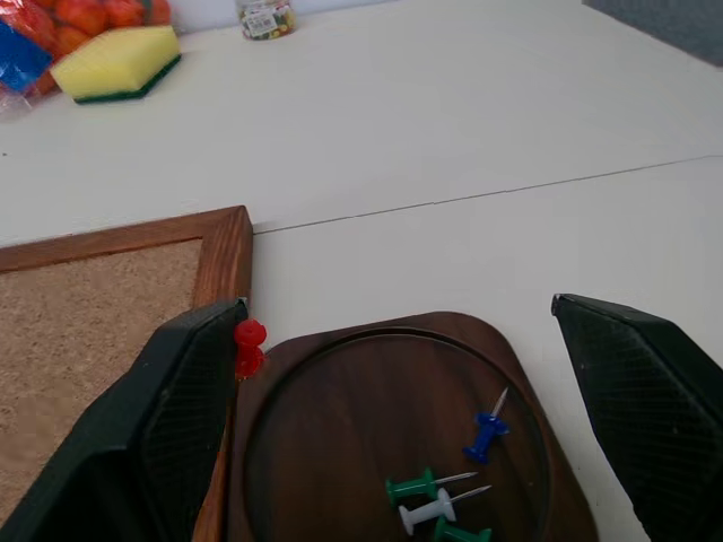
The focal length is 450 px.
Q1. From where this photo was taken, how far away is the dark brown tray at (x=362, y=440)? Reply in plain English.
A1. Measured from the camera, the dark brown tray at (x=362, y=440) is 13.6 cm away.

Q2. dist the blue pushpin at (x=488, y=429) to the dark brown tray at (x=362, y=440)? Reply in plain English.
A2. The straight-line distance between the blue pushpin at (x=488, y=429) and the dark brown tray at (x=362, y=440) is 3.8 cm.

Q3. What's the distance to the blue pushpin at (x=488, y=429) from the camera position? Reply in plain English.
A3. The z-distance from the camera to the blue pushpin at (x=488, y=429) is 13.3 cm.

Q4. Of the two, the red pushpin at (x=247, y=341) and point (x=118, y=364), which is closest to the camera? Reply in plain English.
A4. Out of the red pushpin at (x=247, y=341) and point (x=118, y=364), closest to the camera is the red pushpin at (x=247, y=341).

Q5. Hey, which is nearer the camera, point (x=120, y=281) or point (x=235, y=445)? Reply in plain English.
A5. For point (x=120, y=281) versus point (x=235, y=445), closer to the camera is point (x=235, y=445).

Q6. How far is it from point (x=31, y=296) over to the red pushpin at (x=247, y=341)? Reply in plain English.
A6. The straight-line distance between point (x=31, y=296) and the red pushpin at (x=247, y=341) is 15.6 cm.

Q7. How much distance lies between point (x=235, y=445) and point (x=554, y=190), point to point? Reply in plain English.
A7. In the real scene, point (x=235, y=445) and point (x=554, y=190) are separated by 18.2 cm, point to point.

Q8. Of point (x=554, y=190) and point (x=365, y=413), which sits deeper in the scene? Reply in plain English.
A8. Ranking point (x=554, y=190) and point (x=365, y=413) by depth, the farther comes out as point (x=554, y=190).

